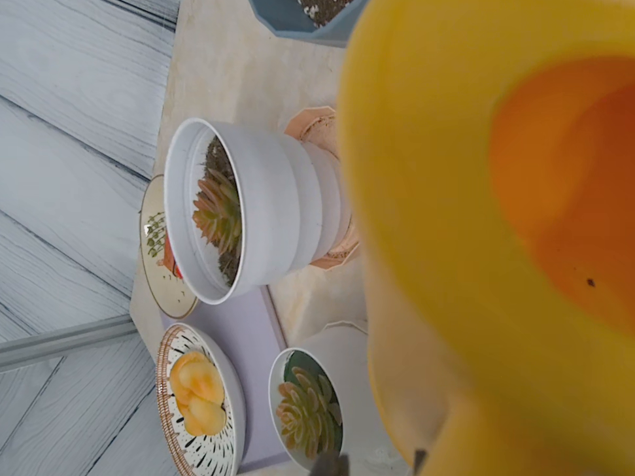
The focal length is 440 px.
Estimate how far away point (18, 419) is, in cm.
62.4
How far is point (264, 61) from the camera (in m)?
0.448
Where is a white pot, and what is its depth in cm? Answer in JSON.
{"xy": [294, 204], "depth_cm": 31.7}
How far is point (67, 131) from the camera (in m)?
0.595
